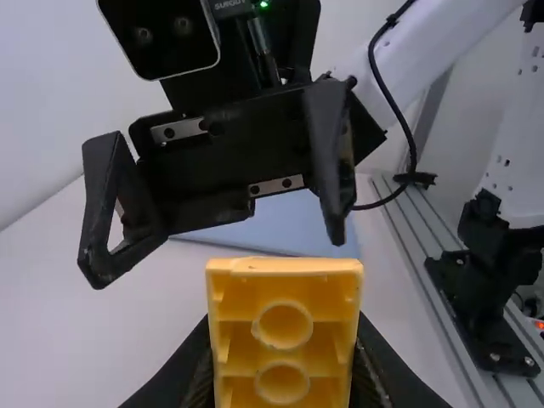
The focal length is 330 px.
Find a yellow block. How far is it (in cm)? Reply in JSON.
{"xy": [284, 314], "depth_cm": 6.9}
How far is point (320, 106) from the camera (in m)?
0.147
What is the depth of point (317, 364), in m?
0.072
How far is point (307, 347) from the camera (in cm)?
7.2
